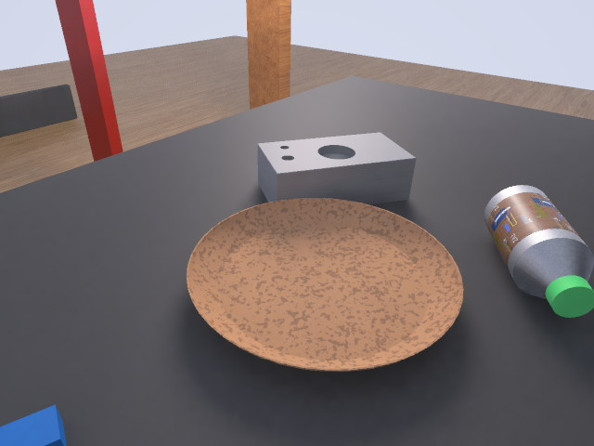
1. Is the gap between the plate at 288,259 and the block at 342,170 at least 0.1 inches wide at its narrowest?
Yes.
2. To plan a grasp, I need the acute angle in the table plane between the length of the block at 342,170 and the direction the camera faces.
71 degrees.
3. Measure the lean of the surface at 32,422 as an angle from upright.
90 degrees.
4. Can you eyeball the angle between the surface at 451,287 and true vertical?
48 degrees.
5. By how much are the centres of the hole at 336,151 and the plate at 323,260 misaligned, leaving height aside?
6.8 inches.
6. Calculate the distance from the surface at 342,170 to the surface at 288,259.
5.0 inches.
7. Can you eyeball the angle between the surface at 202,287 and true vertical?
54 degrees.
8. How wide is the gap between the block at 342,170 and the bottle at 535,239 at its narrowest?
3.7 inches.
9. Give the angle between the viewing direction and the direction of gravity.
58 degrees.
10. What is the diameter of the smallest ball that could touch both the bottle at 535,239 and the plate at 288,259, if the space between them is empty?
1.7 inches.
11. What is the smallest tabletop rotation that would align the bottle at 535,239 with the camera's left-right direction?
83 degrees.
